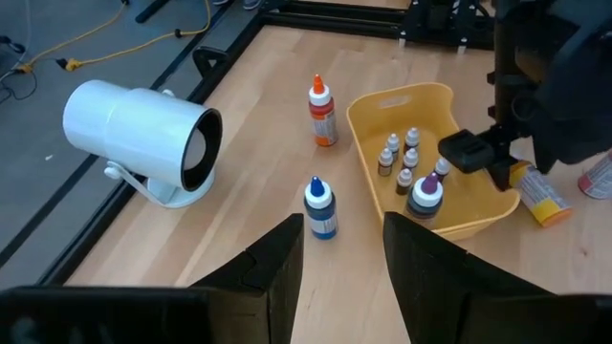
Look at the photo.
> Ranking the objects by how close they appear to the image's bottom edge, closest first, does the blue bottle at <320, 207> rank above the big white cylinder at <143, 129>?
yes
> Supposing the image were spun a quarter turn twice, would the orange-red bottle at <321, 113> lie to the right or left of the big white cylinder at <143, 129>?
left
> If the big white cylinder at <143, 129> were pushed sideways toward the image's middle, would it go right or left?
right
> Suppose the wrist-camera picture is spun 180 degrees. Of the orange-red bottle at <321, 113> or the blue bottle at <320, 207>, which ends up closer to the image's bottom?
the orange-red bottle
